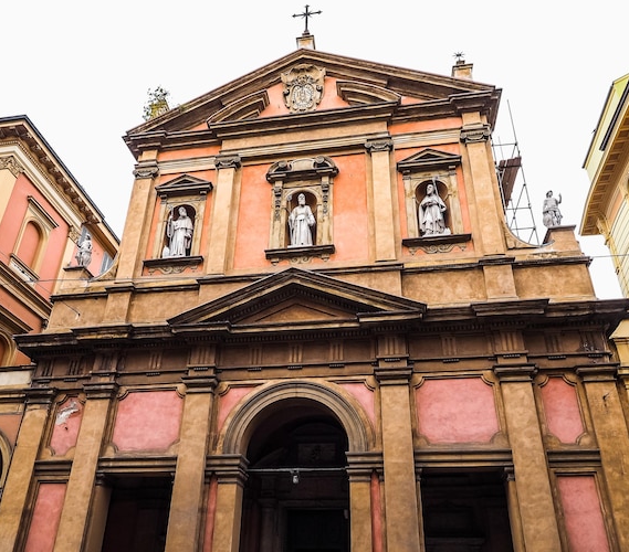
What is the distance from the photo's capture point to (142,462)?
36.4 feet

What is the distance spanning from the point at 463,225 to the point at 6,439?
1056cm

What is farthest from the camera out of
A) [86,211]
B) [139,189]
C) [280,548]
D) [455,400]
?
[86,211]

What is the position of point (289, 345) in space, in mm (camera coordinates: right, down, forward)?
(-499, 1357, 11642)

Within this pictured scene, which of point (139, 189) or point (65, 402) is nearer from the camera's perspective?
point (65, 402)

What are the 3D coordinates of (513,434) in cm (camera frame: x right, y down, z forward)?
(335, 267, 992)

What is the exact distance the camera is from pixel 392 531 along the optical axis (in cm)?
956

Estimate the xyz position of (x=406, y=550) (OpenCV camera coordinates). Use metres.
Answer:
(1.46, 4.36, 9.39)

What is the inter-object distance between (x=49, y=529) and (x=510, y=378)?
8.82 meters

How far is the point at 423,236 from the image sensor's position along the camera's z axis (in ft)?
40.6

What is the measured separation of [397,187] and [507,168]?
4.22 metres

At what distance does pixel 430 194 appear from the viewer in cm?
1294

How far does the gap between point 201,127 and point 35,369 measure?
715 centimetres

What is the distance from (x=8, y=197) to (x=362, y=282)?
1269 centimetres

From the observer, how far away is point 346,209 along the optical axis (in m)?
13.2

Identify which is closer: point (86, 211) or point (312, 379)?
point (312, 379)

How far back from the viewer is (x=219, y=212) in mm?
13654

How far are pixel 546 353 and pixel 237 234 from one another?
23.0ft

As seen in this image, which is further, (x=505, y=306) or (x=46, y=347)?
(x=46, y=347)

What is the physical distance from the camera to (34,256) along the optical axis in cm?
2017

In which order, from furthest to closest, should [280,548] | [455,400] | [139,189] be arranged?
1. [139,189]
2. [280,548]
3. [455,400]

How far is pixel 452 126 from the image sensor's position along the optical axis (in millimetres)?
13743

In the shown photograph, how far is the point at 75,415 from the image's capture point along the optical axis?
12.0m
